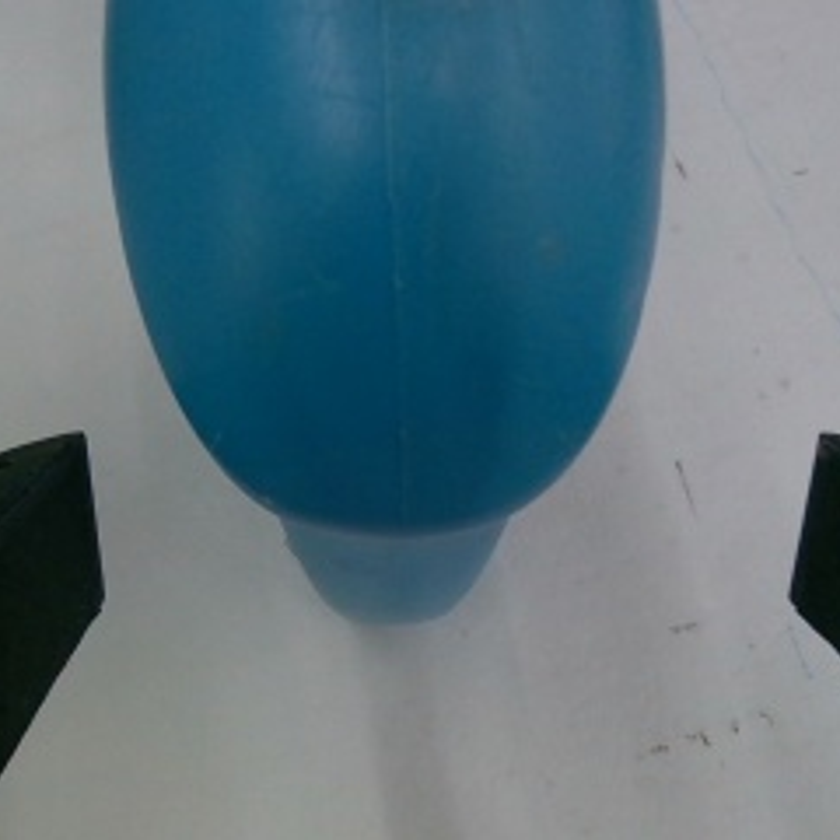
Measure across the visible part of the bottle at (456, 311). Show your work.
Actual size: about 4.6 cm
Endpoints: (141, 311), (638, 311)
Size in the image = 638 - 141 = 497 px
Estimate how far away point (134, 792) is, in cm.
19.5
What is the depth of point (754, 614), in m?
0.20
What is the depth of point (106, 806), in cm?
19.5
